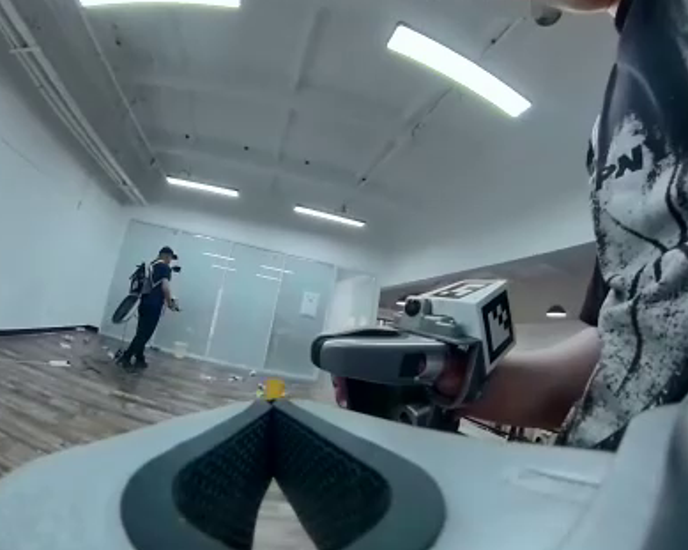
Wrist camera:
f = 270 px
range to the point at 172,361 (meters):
3.59
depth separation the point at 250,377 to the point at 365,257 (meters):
1.80
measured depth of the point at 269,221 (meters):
5.23
